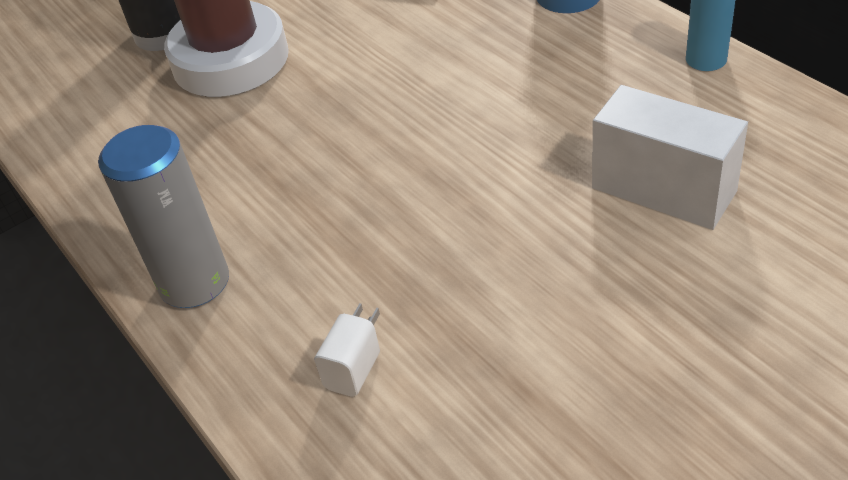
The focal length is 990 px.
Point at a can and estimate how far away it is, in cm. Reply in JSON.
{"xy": [165, 214], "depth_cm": 64.5}
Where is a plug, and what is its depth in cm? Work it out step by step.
Pixel: (348, 353)
Edges: (328, 389), (365, 319)
Span in pixels = √((365 - 328)² + (389 - 319)²) = 79 px
True span ≈ 5.3 cm
Distance from the camera = focal length · true span / span in pixels = 990 · 5.3 / 79 = 66.4 cm
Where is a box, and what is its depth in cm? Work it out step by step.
Pixel: (667, 155)
Edges: (592, 135), (738, 178)
Span in pixels = √((738 - 592)² + (178 - 135)²) = 152 px
True span ≈ 10.7 cm
Distance from the camera = focal length · true span / span in pixels = 990 · 10.7 / 152 = 69.7 cm
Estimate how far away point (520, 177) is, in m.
0.770
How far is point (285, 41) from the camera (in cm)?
90.4
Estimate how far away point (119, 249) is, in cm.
76.5
